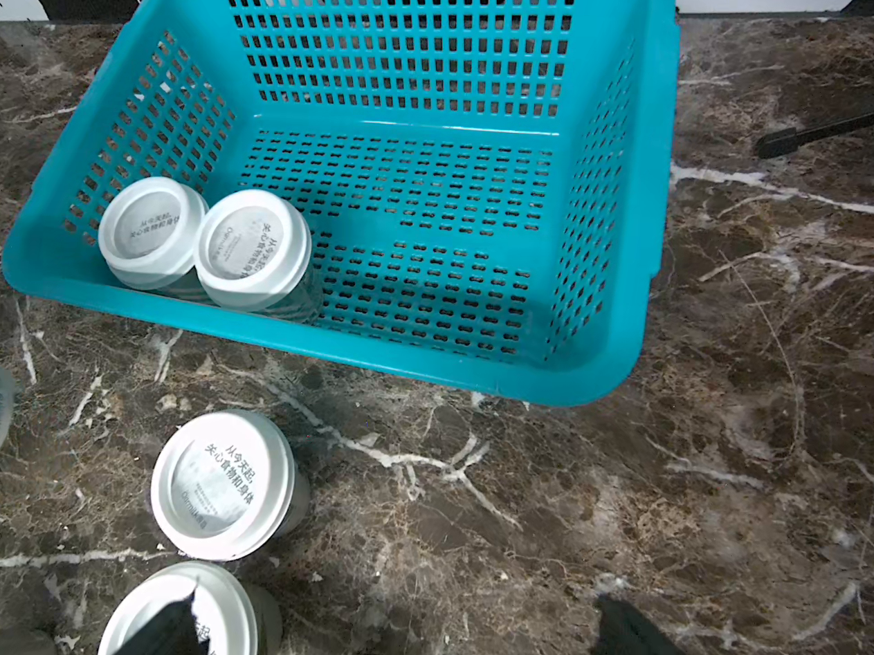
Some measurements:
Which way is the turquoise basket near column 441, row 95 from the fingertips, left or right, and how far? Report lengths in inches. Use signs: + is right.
1.4
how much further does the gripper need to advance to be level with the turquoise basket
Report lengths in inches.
13.5
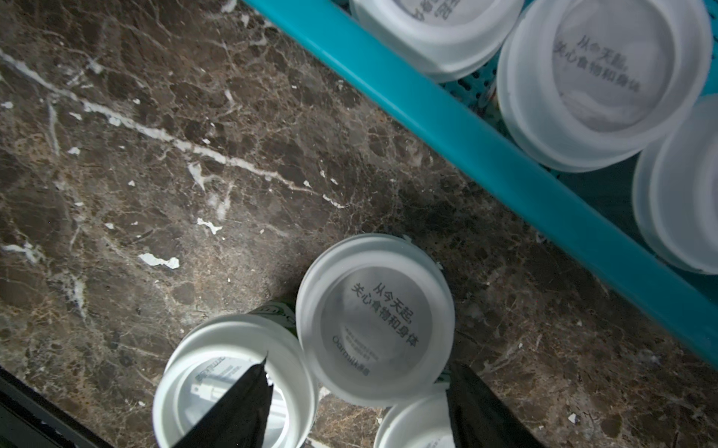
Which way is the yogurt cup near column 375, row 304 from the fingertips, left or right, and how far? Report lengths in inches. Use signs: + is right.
0.3
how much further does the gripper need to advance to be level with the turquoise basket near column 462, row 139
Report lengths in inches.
0.5
